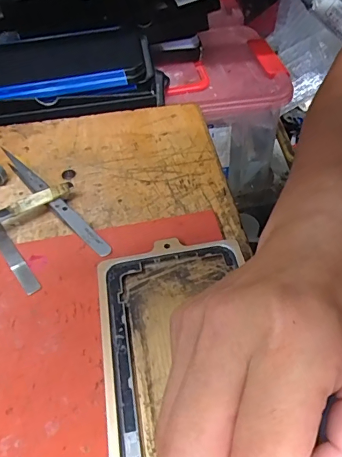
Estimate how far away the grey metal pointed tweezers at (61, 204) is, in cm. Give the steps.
Edges: (2, 149), (110, 253)
Actual span parallel to the image plane ≈ 10.7 cm
Span in the image = √((110 - 2)² + (253 - 149)²) = 150 px
Focal length ≈ 420 px
Distance from the camera = focal length · actual span / span in the image = 420 · 10.7 / 150 = 30.0 cm
